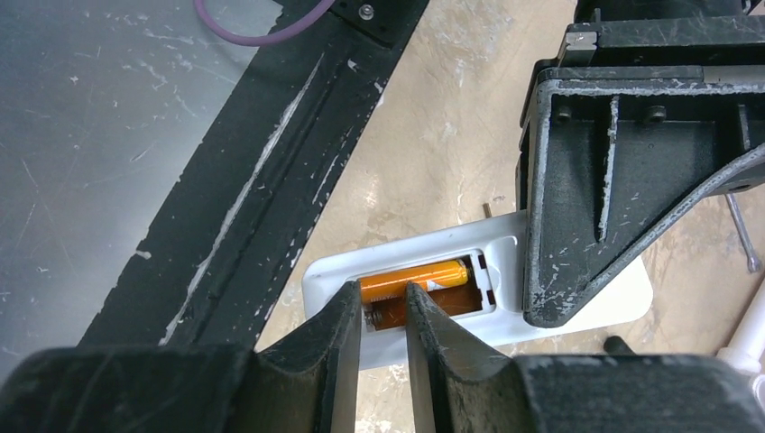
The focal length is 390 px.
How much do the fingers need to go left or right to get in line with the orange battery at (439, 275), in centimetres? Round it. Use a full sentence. The TCP must translate sideways to align with the orange battery at (439, 275), by 2 cm right.
